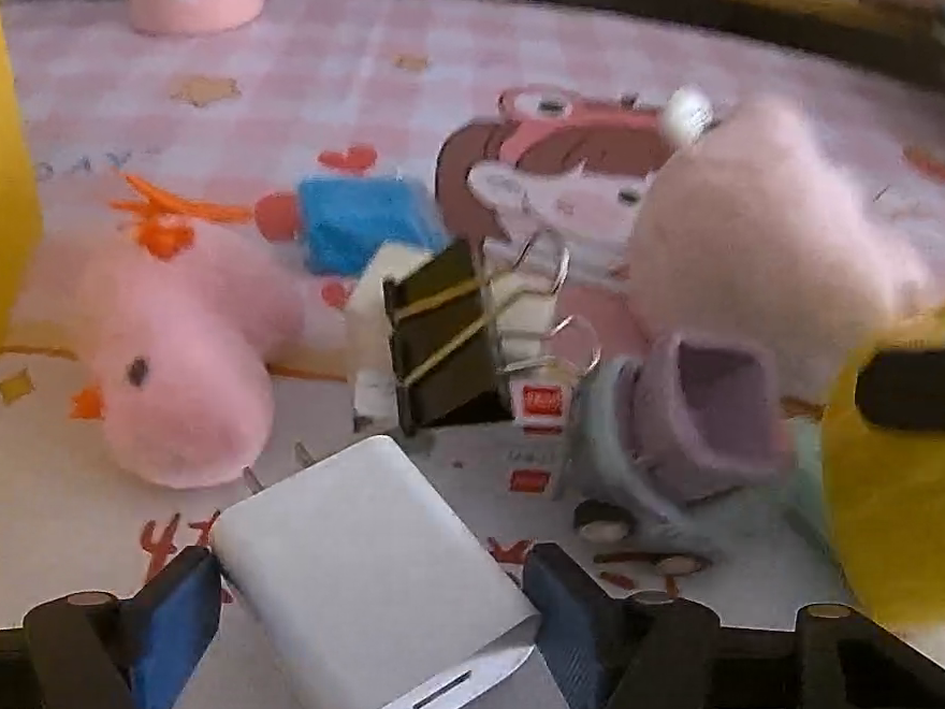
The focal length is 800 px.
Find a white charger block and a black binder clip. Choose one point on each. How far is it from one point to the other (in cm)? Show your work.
White charger block: pixel (376, 594), depth ~ 12.9 cm
Black binder clip: pixel (440, 336), depth ~ 18.5 cm
Gap across the image ~ 4.7 cm
Depth gap = 18.5 - 12.9 = 5.6 cm
Total distance = sqrt(gap across the image**2 + depth gap**2) = sqrt(4.7**2 + 5.6**2) = 7.3 cm
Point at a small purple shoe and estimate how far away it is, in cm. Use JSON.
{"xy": [709, 417], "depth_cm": 16.8}
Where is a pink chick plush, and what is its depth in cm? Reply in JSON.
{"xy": [183, 369], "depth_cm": 18.7}
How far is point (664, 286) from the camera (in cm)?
22.7
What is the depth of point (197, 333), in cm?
19.1
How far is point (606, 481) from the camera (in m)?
0.169
